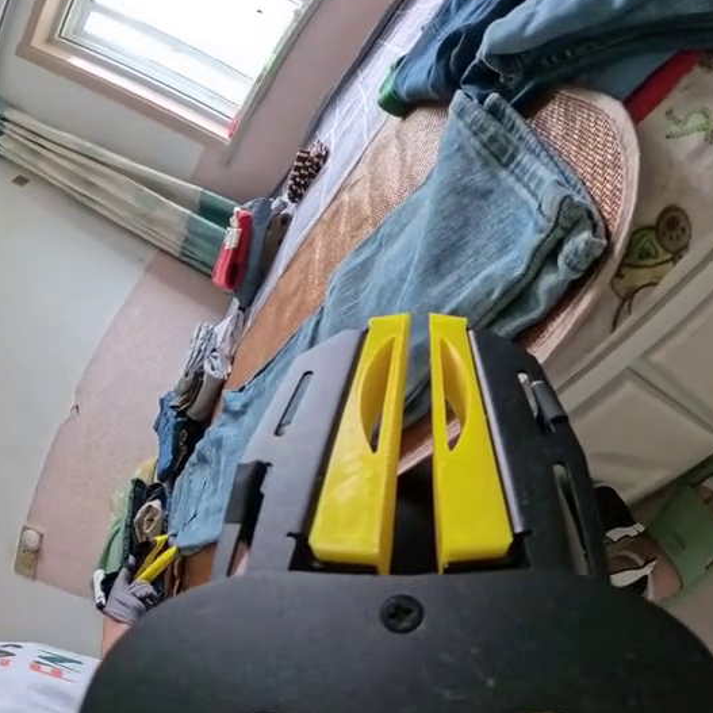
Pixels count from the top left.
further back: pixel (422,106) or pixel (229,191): Pixel (229,191)
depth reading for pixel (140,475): 182 cm
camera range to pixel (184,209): 287 cm
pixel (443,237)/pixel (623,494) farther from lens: Pixel (623,494)
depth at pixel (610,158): 21 cm
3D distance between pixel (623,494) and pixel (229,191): 340 cm
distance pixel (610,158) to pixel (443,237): 19 cm
